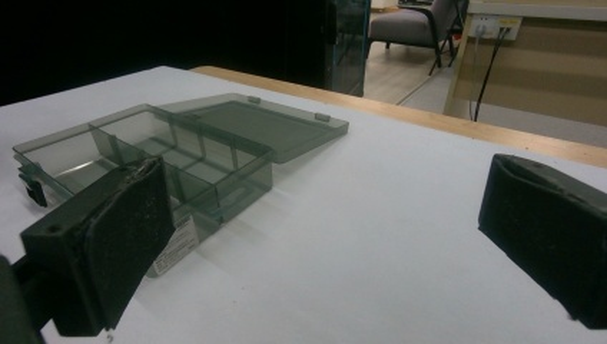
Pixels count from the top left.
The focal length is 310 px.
How much further from the lens than the spot at pixel (423, 313) is the spot at pixel (63, 105)? Answer in a sentence.

The depth of the spot at pixel (63, 105) exceeds that of the spot at pixel (423, 313) by 30.5 cm.

How much further from the lens than the spot at pixel (483, 320) is the spot at pixel (86, 72)? Answer in a sentence.

The depth of the spot at pixel (86, 72) exceeds that of the spot at pixel (483, 320) by 57.0 cm.

How much further from the lens than the spot at pixel (92, 198) is the spot at pixel (305, 191)? Answer in a sentence.

The depth of the spot at pixel (305, 191) exceeds that of the spot at pixel (92, 198) by 22.0 cm.

How far is the spot at pixel (161, 232) from me, looking through this camera? Answer in a sentence.

From the viewpoint of this photo, the spot at pixel (161, 232) is 8.0 cm away.

Give an estimate of the distance between the spot at pixel (86, 72) and the spot at pixel (63, 105). Answer in a sentence.

Measured point to point, the spot at pixel (86, 72) and the spot at pixel (63, 105) are 32.7 cm apart.

